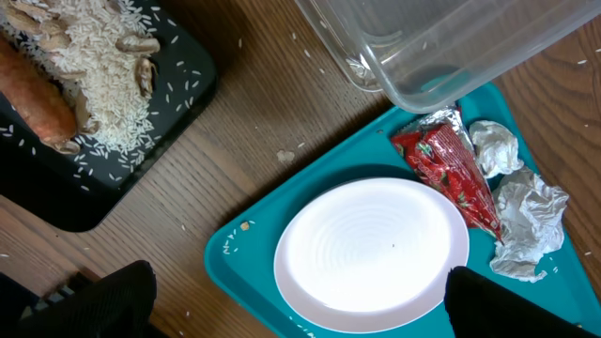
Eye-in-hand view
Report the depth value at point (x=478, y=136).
Looking through the camera, point (x=478, y=136) is about 0.248 meters away.
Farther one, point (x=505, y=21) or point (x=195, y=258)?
Comparing point (x=505, y=21) with point (x=195, y=258), the object at greater depth is point (x=195, y=258).
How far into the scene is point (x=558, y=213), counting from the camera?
Point (x=558, y=213) lies at roughly 0.250 meters from the camera.
